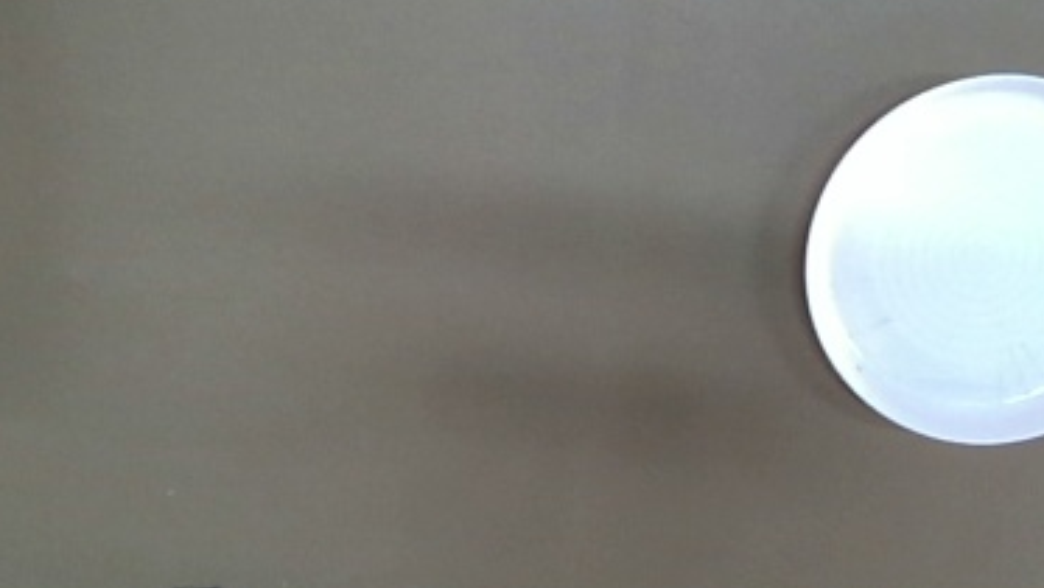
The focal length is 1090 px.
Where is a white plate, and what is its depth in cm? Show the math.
Position in the image: (995, 253)
Edge pixels: (995, 77), (995, 443)
Size in the image = 443 − 77 = 366 px
Real size ≈ 18.6 cm
Distance from the camera = focal length × real size / size in the image = 1090 × 18.6 / 366 = 55.4 cm
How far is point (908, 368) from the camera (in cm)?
55.2
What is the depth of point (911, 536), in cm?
57.7
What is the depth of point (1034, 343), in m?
0.549
